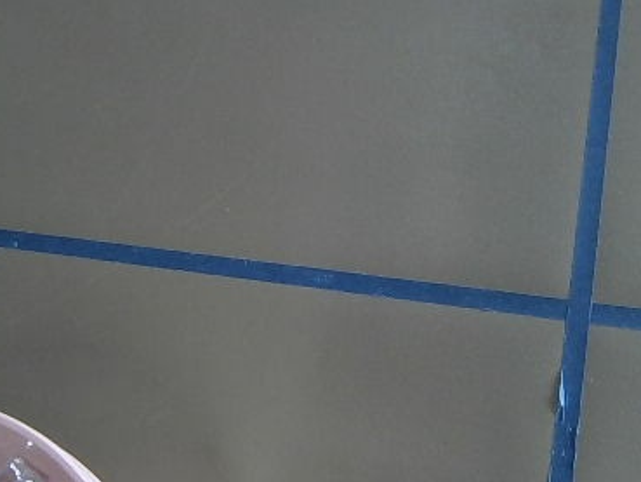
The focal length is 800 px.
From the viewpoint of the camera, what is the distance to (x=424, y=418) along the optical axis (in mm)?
362

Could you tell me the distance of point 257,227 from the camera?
0.409 meters

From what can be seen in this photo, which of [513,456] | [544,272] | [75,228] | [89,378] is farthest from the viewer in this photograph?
[75,228]

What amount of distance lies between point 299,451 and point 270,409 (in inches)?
0.96

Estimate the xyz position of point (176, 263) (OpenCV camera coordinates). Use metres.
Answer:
(-0.073, 0.012, 0.411)

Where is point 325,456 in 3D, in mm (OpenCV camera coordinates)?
(2, 99, 365)

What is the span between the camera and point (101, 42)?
0.464 m

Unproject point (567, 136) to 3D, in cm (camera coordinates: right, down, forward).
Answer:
(12.1, -5.1, 39.3)

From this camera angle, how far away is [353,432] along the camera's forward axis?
0.367 m

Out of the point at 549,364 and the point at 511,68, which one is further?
the point at 511,68

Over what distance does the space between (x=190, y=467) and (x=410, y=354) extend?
4.58 inches

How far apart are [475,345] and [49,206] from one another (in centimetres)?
23.7

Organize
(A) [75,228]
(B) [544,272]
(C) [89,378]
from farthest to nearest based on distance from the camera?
(A) [75,228] > (C) [89,378] > (B) [544,272]

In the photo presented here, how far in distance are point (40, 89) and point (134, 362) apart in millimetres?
172

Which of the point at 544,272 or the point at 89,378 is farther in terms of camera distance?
the point at 89,378

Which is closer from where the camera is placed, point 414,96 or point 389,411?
point 389,411

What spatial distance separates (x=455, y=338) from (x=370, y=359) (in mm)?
41

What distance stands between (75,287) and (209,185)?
8.7 centimetres

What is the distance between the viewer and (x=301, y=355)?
383 millimetres

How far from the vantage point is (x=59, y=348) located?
408 mm

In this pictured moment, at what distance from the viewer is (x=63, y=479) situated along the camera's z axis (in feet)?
1.119

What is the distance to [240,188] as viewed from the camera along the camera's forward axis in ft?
1.371

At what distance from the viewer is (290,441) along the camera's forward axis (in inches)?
14.59
